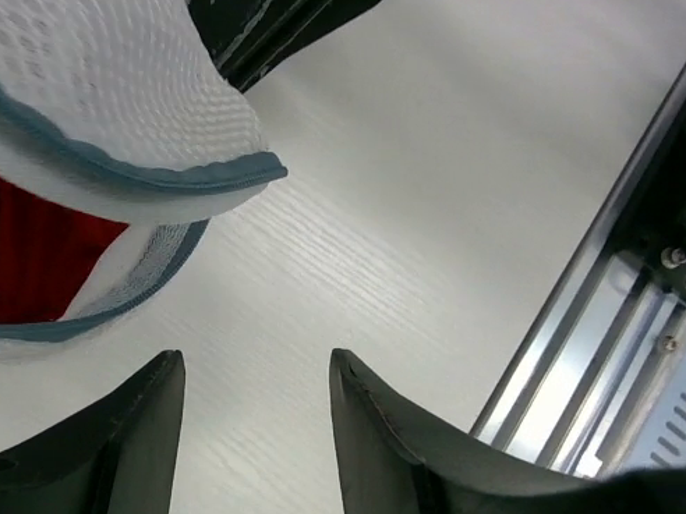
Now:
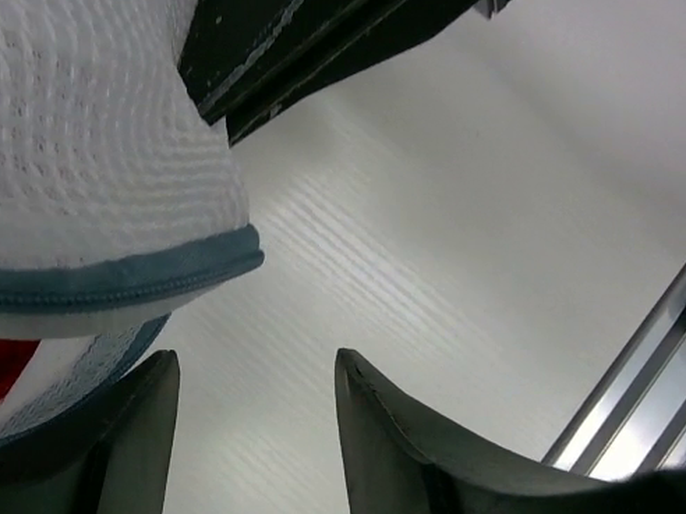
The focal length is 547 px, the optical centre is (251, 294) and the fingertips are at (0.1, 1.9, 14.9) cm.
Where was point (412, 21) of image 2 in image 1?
out of view
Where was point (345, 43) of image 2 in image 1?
[313, 13]
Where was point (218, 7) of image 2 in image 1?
out of view
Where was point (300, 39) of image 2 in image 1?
[282, 11]
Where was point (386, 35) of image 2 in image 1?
[342, 5]
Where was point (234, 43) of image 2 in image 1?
[230, 18]
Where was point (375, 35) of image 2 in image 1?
[335, 5]
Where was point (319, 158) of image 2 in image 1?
[287, 131]
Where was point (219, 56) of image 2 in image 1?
[218, 29]
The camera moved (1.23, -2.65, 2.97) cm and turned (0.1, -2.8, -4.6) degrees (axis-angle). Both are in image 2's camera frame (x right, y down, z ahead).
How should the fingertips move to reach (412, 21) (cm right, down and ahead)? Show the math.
In image 1: out of view, so can't triangulate
Depth ≈ 14.0 cm
Right of the camera = (x - centre x) · depth / focal length = (412 - 251) · 14.0 / 547 = 4.1 cm
Down from the camera = (y - centre y) · depth / focal length = (21 - 294) · 14.0 / 547 = -7.0 cm
From the fingertips = (right, down, depth) - fingertips = (4.1, -7.0, 14.0) - (0.1, 1.9, 14.9) = (4.0, -8.9, -0.9) cm
Between the fingers? no
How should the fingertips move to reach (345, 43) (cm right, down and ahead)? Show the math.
In image 1: (313, 13)
Lens distortion: too large to triangulate
Depth ≈ 13.6 cm
Right of the camera = (x - centre x) · depth / focal length = (345 - 251) · 13.6 / 547 = 2.3 cm
Down from the camera = (y - centre y) · depth / focal length = (43 - 294) · 13.6 / 547 = -6.2 cm
From the fingertips = (right, down, depth) - fingertips = (2.3, -6.2, 13.6) - (0.1, 1.9, 14.9) = (2.2, -8.1, -1.3) cm
Between the fingers? no
